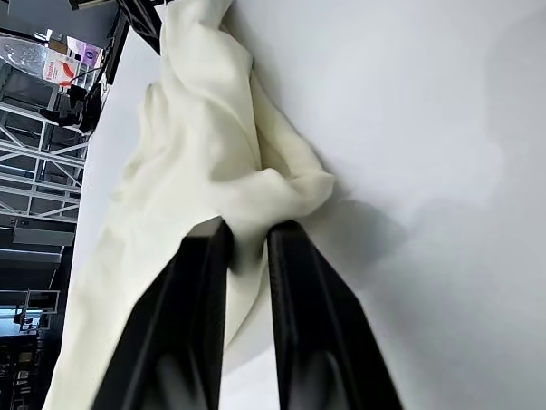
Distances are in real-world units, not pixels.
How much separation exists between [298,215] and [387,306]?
4.2 cm

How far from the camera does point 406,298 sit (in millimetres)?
88

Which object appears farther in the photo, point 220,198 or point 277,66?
point 277,66

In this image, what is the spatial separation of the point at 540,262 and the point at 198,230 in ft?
0.29

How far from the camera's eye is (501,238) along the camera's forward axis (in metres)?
0.08

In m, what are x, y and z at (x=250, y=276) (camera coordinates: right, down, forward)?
(-0.008, 0.025, 0.096)

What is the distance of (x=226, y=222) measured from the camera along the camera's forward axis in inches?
3.27

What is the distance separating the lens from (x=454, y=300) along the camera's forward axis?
81 mm

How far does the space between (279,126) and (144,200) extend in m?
0.15

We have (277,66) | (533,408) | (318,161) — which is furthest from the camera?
(277,66)

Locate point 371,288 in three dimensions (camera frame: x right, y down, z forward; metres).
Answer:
(0.033, 0.028, 0.092)

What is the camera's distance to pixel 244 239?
8.5 centimetres

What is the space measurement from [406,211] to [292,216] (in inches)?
1.45

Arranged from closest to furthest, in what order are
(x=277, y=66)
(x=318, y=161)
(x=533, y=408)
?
(x=533, y=408), (x=318, y=161), (x=277, y=66)

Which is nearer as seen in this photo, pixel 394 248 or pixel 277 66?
pixel 394 248

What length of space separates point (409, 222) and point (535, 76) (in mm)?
50

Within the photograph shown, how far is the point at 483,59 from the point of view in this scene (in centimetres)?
8.6

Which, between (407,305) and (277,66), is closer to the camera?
(407,305)

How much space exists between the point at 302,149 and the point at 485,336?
87mm

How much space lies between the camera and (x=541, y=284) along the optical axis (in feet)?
0.23

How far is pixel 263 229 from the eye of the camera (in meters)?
0.08

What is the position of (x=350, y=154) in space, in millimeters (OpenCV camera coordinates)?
(29, -19, 103)

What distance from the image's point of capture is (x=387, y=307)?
9.0cm
